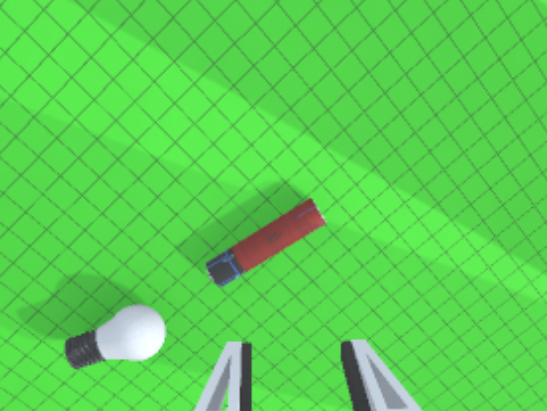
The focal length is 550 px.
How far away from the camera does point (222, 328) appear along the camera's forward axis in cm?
20.7

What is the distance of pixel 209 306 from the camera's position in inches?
8.00

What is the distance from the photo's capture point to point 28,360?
0.664 feet

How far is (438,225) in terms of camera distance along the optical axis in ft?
0.666

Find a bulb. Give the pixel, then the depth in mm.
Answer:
[119, 338], 183 mm

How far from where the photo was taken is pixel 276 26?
0.177 metres

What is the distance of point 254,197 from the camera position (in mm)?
193

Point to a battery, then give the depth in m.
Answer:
(264, 243), 0.187 m

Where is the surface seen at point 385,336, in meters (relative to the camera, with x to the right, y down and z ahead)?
(0.045, 0.053, 0.215)

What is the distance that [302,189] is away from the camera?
0.635 feet

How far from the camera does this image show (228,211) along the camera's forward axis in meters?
0.193

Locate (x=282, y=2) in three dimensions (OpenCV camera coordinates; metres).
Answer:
(0.003, -0.061, 0.176)
